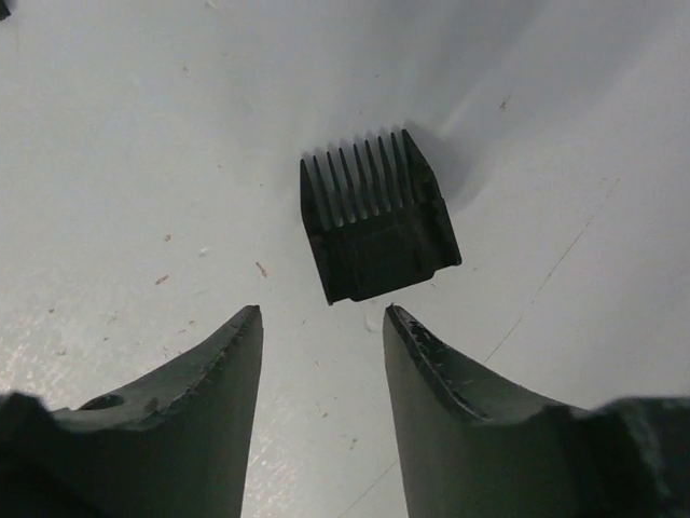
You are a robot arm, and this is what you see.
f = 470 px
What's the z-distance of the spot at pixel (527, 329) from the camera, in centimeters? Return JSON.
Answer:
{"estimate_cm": 22.3}
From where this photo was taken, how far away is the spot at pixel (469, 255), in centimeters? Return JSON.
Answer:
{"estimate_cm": 19.6}
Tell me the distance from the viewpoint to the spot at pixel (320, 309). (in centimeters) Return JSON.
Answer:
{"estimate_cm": 19.2}
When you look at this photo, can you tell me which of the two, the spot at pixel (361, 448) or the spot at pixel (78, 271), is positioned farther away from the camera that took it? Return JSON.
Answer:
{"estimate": "spot at pixel (361, 448)"}
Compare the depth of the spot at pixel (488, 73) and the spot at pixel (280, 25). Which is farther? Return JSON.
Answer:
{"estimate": "spot at pixel (488, 73)"}
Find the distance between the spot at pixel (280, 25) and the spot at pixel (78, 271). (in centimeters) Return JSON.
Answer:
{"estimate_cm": 11.0}
